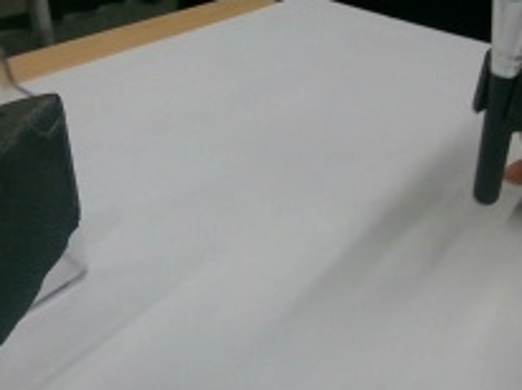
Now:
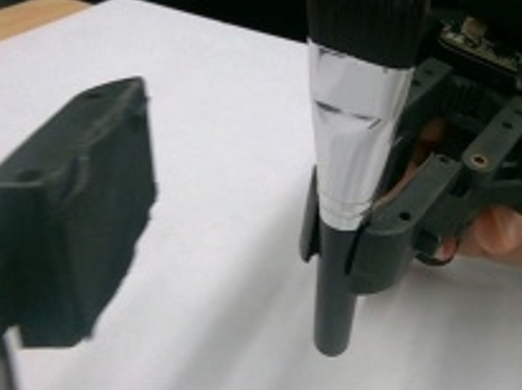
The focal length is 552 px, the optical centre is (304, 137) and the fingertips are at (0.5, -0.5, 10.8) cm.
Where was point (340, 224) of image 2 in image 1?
[504, 72]
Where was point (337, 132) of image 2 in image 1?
[510, 5]
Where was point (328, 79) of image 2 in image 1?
out of view
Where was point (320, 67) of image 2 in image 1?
out of view
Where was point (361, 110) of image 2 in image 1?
out of view
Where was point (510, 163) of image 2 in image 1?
out of view
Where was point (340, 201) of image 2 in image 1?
[506, 54]
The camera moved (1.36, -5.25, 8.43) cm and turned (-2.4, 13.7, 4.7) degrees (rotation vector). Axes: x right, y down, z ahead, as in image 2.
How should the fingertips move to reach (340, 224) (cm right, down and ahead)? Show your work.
Match in image 1: (504, 72)
Lens distortion: small
Without the rotation = (504, 72) rotated by (2.4, -13.7, -4.7) degrees = (358, 42)
Shift in y = 42 - 224 = -182 px
Pixels from centre = 42 - 137 = -95 px
Depth = (focal length · move down - pixels from centre · move ahead) / shift = (552 · (-5.25) - (-95) · 8.43) / (-182) = (-2898 - (-800.85)) / (-182) = -2097.15 / (-182) = 11.5 cm
Right of the camera = (x - centre x) · depth / focal length = (340 - 304) · 11.5 / 552 = 0.8 cm
Down from the camera = (y - centre y) · depth / focal length = (224 - 137) · 11.5 / 552 = 1.8 cm
From the fingertips = (right, down, depth) - fingertips = (0.8, 1.8, 11.5) - (0.5, -0.5, 10.8) = (0.3, 2.3, 0.7) cm
Would closing now pinch that exact spot? no
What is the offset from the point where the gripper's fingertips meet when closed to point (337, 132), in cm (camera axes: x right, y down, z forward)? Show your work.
Match in image 1: (510, 5)
Lens distortion: small
Without the rotation = (510, 5) rotated by (2.4, -13.7, -4.7) degrees = (359, -22)
Shift in y = -22 - 132 = -154 px
Pixels from centre = -22 - 137 = -159 px
Depth = (focal length · move down - pixels from centre · move ahead) / shift = (552 · (-5.25) - (-159) · 8.43) / (-154) = (-2898 - (-1340.37)) / (-154) = -1557.63 / (-154) = 10.1 cm
Right of the camera = (x - centre x) · depth / focal length = (337 - 304) · 10.1 / 552 = 0.6 cm
Down from the camera = (y - centre y) · depth / focal length = (132 - 137) · 10.1 / 552 = -0.1 cm
From the fingertips = (right, down, depth) - fingertips = (0.6, -0.1, 10.1) - (0.5, -0.5, 10.8) = (0.1, 0.4, -0.7) cm
Would closing now pinch that exact spot? yes
